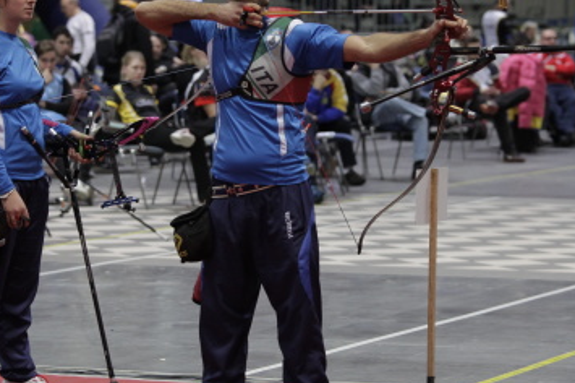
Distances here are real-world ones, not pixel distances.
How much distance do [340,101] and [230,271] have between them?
10.8 metres

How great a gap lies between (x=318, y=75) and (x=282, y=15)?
9935 millimetres

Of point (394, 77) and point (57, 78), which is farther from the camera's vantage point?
point (394, 77)

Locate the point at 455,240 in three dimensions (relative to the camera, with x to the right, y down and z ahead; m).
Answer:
(1.22, 0.36, 12.94)

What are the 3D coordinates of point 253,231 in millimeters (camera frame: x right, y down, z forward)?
(-119, 139, 6236)

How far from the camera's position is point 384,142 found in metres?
23.3

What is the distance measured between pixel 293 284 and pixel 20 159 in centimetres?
146

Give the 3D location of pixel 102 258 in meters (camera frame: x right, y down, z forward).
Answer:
(-1.24, 0.45, 12.03)

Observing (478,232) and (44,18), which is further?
(44,18)

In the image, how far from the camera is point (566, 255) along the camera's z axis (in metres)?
12.1

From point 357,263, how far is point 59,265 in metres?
1.96

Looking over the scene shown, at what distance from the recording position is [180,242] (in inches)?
246

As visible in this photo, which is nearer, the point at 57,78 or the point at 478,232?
the point at 478,232

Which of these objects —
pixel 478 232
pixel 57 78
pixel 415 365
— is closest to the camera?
pixel 415 365

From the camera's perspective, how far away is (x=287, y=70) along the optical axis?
6192 mm

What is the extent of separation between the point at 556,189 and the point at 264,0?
36.0 feet

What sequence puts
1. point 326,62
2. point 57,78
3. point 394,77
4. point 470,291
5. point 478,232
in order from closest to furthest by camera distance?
point 326,62 < point 470,291 < point 478,232 < point 57,78 < point 394,77

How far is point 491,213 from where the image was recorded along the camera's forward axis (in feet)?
48.4

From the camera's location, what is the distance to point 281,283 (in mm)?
6214

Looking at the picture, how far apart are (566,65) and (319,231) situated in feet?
30.1

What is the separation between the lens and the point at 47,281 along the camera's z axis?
1094 cm

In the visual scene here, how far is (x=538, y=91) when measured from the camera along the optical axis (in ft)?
67.4

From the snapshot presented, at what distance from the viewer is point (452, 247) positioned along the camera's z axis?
41.2 feet
